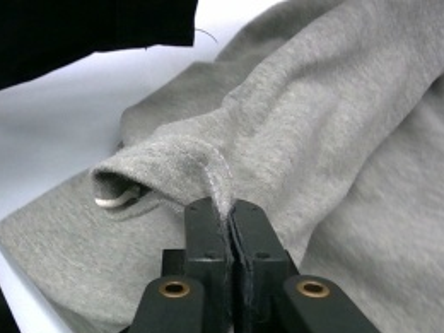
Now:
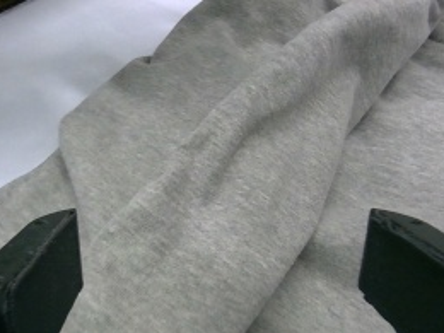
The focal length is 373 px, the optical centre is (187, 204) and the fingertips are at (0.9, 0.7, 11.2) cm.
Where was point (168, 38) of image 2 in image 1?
[229, 46]
